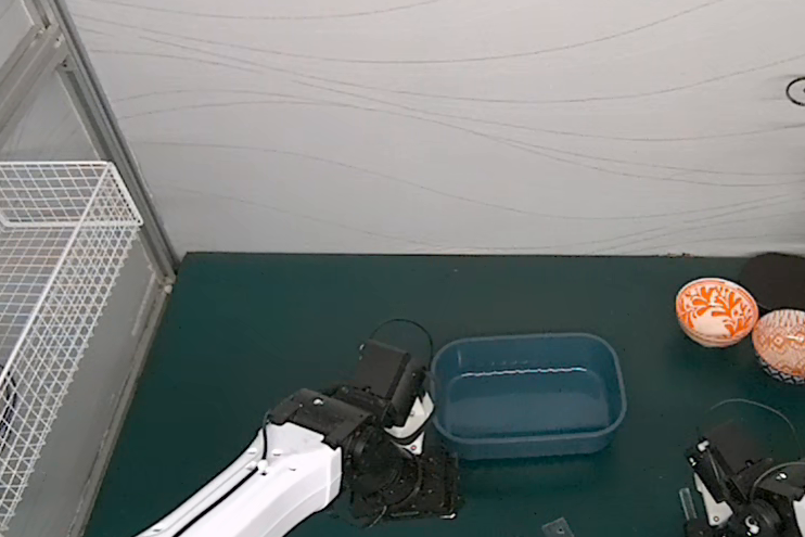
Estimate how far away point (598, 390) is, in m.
1.078
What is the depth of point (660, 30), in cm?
98.1
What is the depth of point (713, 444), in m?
0.756
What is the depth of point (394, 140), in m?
1.094
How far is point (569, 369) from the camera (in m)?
1.096
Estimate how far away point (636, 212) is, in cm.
121.1
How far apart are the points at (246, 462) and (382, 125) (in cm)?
63.4
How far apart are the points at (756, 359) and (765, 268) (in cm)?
18.9
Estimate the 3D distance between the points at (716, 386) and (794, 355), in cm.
11.7
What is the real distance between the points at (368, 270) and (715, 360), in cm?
53.9
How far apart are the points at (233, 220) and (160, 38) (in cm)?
29.9
